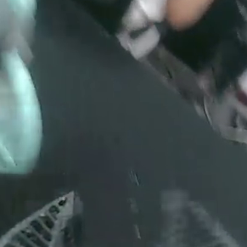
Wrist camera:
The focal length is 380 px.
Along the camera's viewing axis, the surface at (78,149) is 39 centimeters out.
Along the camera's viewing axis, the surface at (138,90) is 47 centimeters out.
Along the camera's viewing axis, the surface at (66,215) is 12 centimeters out.
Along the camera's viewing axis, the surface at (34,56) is 43 centimeters out.
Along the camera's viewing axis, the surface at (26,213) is 33 centimeters out.
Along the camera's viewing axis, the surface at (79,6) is 51 centimeters out.
